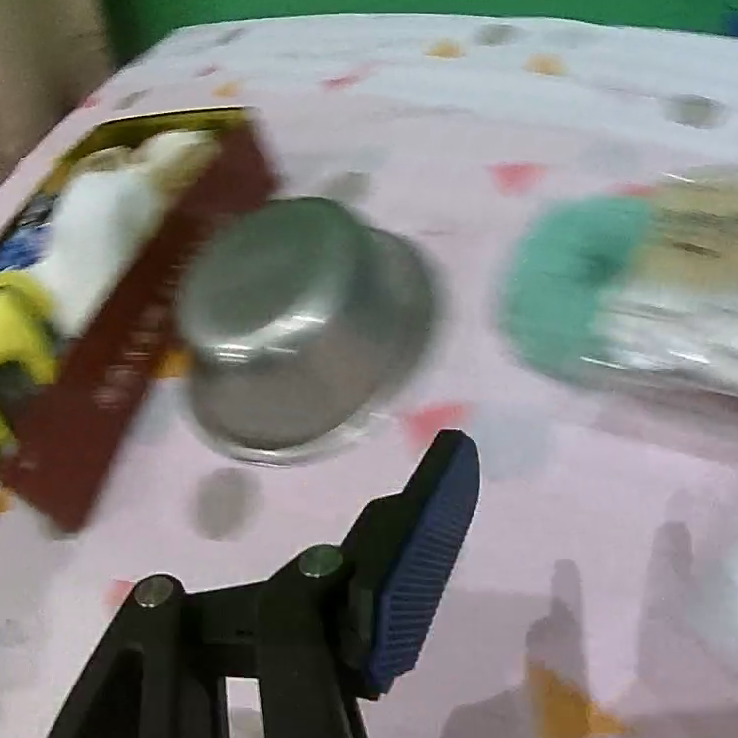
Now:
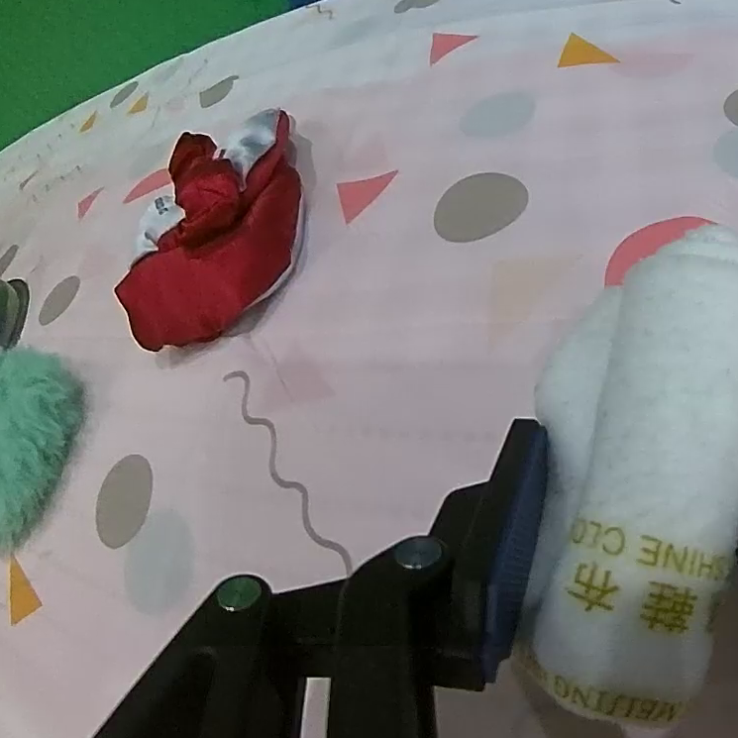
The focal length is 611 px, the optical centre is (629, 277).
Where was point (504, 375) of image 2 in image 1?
out of view
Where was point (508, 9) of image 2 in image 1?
out of view
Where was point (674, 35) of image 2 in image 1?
out of view
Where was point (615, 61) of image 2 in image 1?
out of view
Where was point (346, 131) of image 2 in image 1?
out of view
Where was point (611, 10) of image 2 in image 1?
out of view
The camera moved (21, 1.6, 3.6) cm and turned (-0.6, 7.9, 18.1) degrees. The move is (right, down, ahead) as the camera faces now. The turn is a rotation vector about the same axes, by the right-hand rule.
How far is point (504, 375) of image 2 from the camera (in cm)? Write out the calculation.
Same point in image 1: out of view, so can't triangulate
Depth by eye ≈ 14.8 cm
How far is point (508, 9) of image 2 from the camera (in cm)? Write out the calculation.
Same point in image 1: out of view, so can't triangulate
Depth by eye ≈ 28.8 cm
